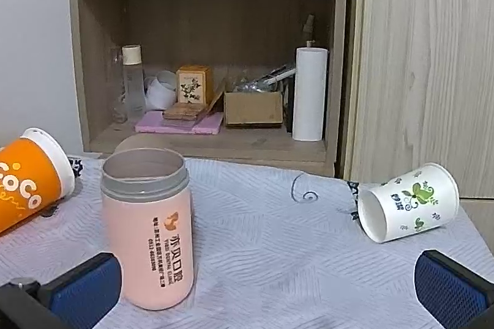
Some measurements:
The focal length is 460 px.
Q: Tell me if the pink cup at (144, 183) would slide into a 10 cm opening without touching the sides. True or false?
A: true
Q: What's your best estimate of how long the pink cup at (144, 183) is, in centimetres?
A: 12.1 cm
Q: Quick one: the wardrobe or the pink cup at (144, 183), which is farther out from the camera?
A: the wardrobe
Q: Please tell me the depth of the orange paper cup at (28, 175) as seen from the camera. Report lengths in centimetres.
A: 41.0 cm
